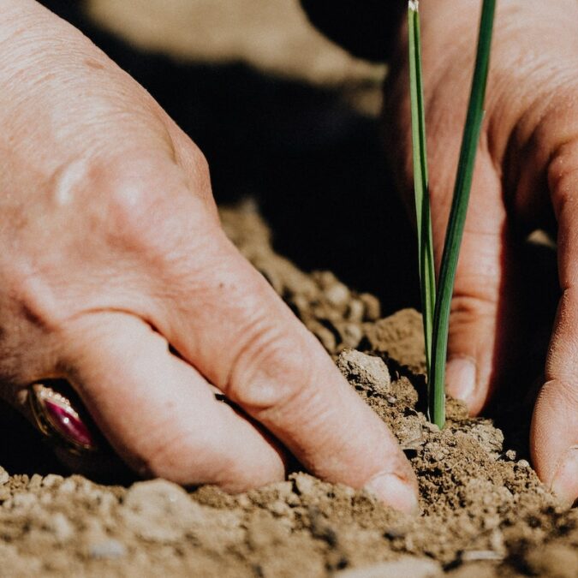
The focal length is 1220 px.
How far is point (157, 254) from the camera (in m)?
0.252
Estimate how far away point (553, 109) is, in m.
0.319
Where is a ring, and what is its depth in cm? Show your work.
Pixel: (61, 420)
Endpoints: (30, 386), (91, 452)
Apparent size = √((91 - 30)² + (452 - 386)²) = 90 px
Physical size ≈ 1.9 cm
Depth = focal length · physical size / apparent size = 1220 · 1.9 / 90 = 25.8 cm
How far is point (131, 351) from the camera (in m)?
0.251
